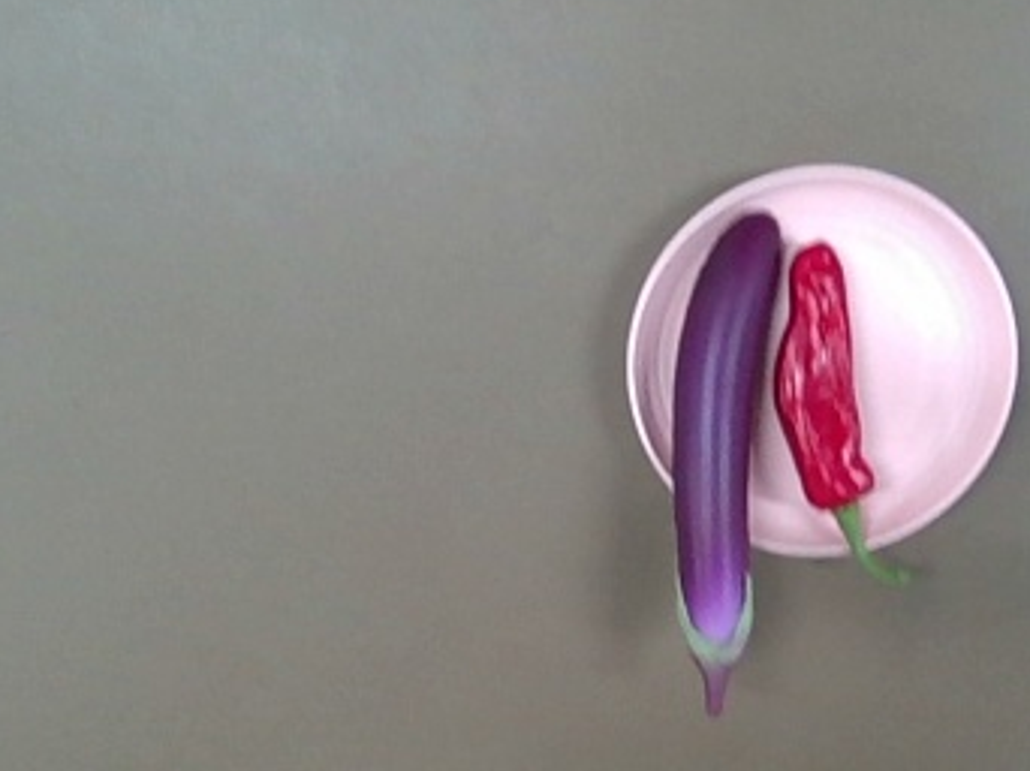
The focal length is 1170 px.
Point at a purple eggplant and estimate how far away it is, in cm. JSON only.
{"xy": [730, 305], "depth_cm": 55.9}
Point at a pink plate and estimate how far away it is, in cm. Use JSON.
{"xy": [932, 314], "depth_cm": 61.1}
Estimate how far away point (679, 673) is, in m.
0.659
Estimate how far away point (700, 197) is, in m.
0.604
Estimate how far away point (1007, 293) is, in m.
0.585
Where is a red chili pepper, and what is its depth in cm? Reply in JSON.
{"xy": [817, 411], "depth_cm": 57.9}
